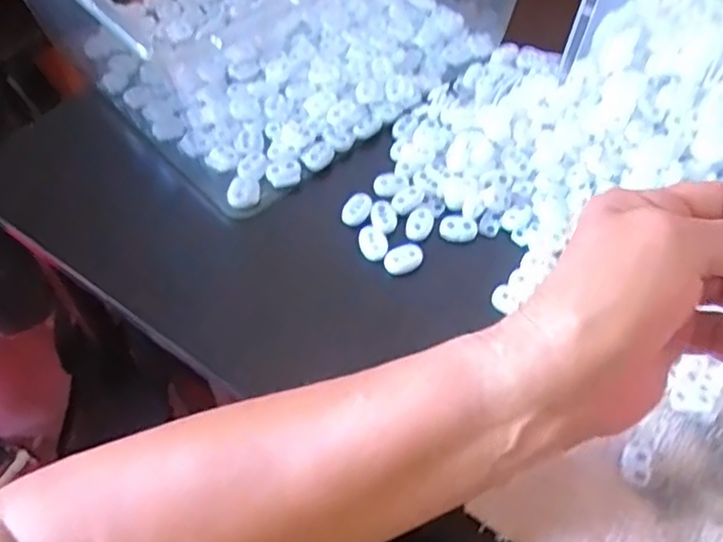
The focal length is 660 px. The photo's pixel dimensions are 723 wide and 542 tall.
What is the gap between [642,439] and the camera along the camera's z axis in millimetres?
311

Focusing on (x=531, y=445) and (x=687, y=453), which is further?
(x=687, y=453)

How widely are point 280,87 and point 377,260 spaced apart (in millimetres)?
159

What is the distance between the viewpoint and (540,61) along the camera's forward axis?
0.48 meters

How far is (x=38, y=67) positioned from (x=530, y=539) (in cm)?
65.7

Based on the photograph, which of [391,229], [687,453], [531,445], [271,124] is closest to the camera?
[531,445]

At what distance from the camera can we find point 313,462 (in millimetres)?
245

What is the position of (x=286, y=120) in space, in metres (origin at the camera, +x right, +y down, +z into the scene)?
(-0.052, -0.103, 0.452)

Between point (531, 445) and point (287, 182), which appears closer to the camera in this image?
point (531, 445)

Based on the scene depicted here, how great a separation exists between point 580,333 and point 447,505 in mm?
88

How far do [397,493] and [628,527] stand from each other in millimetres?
109

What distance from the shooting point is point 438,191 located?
1.372ft

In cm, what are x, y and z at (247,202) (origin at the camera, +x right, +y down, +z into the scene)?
(-7.2, -4.3, 41.7)

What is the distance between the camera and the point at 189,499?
0.819 ft

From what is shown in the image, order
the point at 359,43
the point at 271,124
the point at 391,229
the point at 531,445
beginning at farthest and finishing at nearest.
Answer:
1. the point at 359,43
2. the point at 271,124
3. the point at 391,229
4. the point at 531,445

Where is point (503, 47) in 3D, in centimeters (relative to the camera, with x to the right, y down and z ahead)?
(10.5, -16.6, 48.9)

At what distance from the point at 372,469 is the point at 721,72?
0.34 metres

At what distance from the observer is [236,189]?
418mm

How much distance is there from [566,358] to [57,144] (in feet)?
1.30

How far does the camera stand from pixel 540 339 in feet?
0.77

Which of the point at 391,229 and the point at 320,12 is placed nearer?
the point at 391,229

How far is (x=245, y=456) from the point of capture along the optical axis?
253mm

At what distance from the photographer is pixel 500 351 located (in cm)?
23.9
